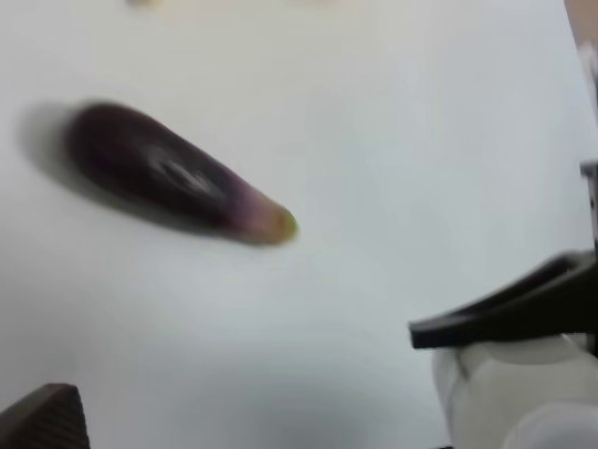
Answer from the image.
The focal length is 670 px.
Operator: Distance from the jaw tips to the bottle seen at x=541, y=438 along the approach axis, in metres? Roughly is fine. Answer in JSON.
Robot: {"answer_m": 0.05}
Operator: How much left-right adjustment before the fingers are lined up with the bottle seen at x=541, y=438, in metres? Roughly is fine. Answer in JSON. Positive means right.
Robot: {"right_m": 0.05}
